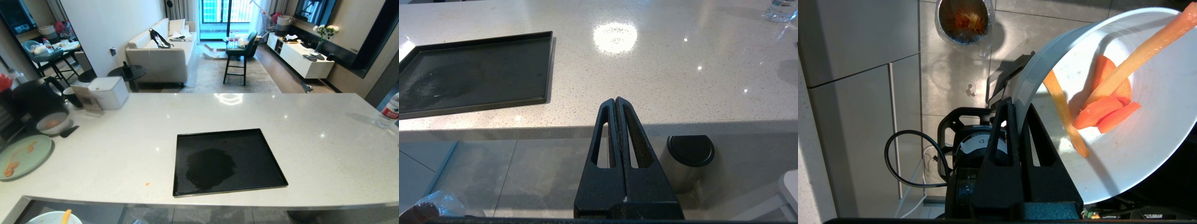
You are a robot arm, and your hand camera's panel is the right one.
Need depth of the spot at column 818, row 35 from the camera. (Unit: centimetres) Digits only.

35.7

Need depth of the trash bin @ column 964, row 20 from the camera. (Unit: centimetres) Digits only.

87.7

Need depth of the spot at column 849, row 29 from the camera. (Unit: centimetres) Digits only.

43.6

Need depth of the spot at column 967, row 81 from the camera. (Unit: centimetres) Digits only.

108.4

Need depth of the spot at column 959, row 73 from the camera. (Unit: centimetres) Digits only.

106.2

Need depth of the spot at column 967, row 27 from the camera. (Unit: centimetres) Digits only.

86.2

